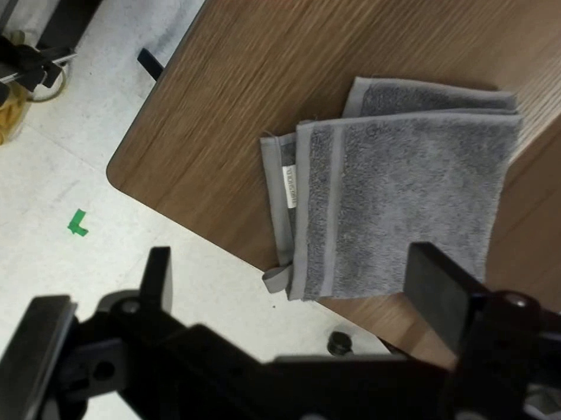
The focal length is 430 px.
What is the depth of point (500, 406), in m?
0.072
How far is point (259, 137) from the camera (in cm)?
35.9
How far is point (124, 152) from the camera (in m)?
0.363
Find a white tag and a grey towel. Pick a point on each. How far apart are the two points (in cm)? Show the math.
White tag: pixel (289, 169), depth: about 37.0 cm
Grey towel: pixel (399, 173), depth: about 36.5 cm
Gap in the image plane: about 9.2 cm
Depth gap = 37.0 - 36.5 = 0.5 cm
Total distance = sqrt(gap in the image plane^2 + depth gap^2) = sqrt(9.2^2 + 0.5^2) = 9.2 cm
